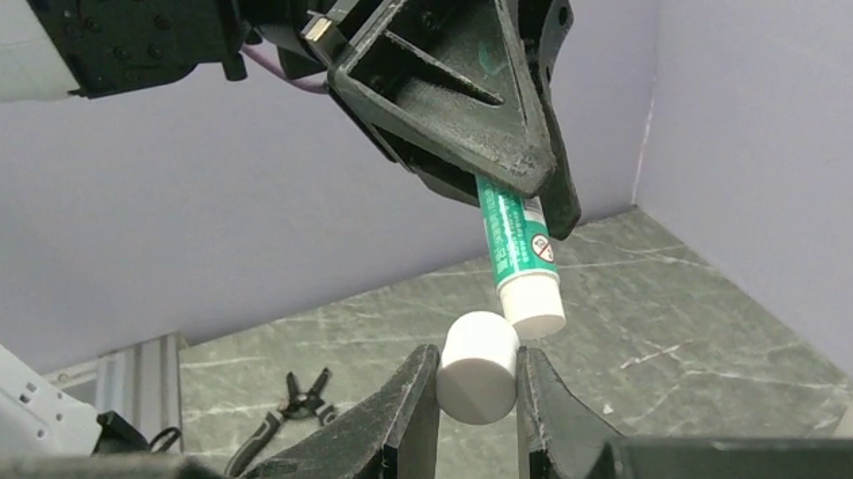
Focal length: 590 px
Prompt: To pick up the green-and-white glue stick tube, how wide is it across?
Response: Maybe 0.019 m.

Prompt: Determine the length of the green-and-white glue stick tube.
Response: 0.047 m, roughly.

